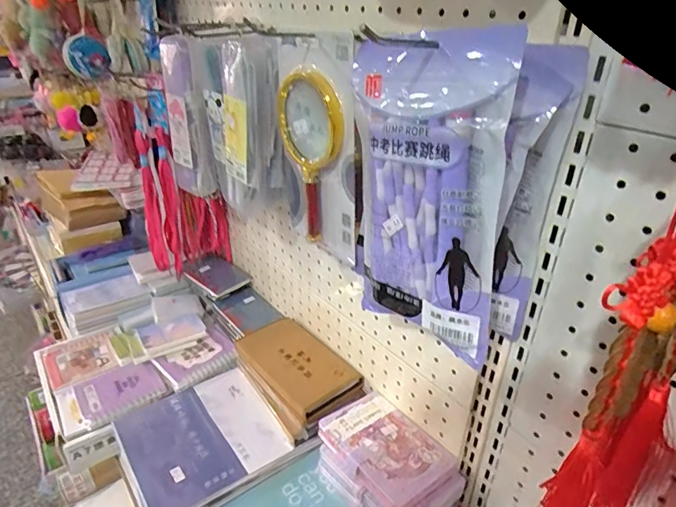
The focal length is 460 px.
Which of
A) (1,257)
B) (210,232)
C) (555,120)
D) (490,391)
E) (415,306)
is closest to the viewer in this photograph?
(555,120)

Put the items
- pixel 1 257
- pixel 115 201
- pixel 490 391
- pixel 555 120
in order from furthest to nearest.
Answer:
pixel 1 257 → pixel 115 201 → pixel 490 391 → pixel 555 120

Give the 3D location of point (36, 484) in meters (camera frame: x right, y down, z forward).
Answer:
(-0.918, 0.705, 1.394)

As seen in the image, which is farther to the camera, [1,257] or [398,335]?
[1,257]

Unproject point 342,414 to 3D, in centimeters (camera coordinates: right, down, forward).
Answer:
(0.6, 20.5, 58.2)

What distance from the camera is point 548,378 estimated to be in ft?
1.316

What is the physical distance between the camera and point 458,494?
0.537m

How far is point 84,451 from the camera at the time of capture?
0.639 m

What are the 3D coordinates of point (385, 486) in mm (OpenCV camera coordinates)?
(51, 253, 495)

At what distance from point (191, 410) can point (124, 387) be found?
0.118 meters

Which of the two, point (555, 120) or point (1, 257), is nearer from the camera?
point (555, 120)

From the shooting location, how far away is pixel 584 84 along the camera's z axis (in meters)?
0.314

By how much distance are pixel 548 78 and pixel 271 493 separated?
0.540m

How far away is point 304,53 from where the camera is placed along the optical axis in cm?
42.8

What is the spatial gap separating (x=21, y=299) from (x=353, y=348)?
3.804 feet

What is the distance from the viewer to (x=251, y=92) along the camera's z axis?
499 millimetres

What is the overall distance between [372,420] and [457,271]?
0.306 m

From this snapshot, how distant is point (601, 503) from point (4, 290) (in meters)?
1.606

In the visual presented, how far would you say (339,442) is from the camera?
1.784 ft

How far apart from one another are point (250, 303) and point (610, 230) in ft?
2.080

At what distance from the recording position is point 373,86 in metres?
0.359

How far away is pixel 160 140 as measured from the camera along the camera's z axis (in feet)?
2.477

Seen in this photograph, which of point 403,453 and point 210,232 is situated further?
point 210,232
